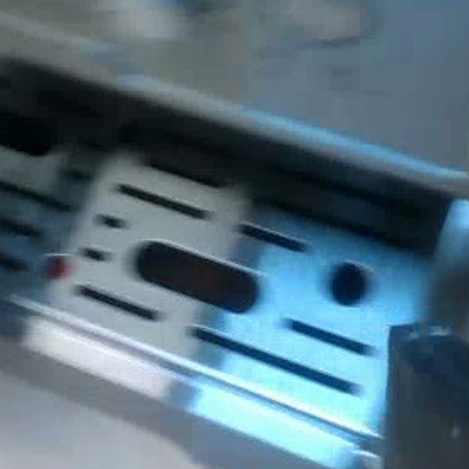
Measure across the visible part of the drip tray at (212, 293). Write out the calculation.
Actual size ~ 12.4 cm
Edges: (57, 388), (151, 113)
Apparent size = sqrt((151 - 57)**2 + (388 - 113)**2) = 291 px
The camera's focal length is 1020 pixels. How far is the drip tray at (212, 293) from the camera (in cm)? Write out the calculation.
Depth = focal length * actual size / apparent size = 1020 * 12.4 / 291 = 43.5 cm
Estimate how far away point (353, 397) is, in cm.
37.5
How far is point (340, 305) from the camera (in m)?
0.393
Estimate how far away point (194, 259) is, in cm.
41.3
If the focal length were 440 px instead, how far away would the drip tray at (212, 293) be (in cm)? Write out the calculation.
Depth = focal length * actual size / apparent size = 440 * 12.4 / 291 = 18.7 cm
